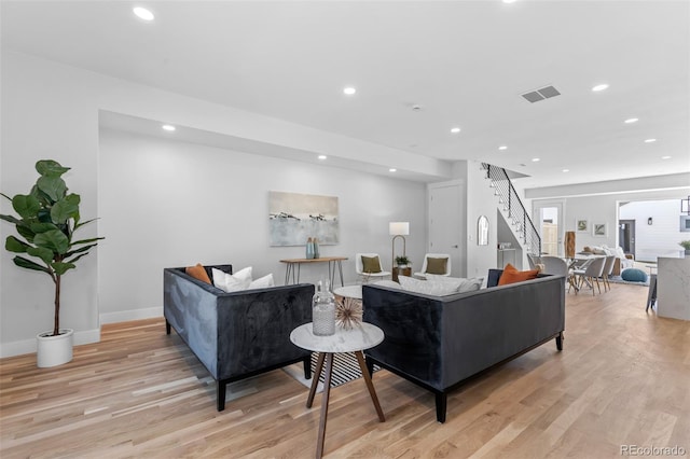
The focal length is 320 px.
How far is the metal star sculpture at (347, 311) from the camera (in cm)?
215.4
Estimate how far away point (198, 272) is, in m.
3.329
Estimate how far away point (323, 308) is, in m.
2.029
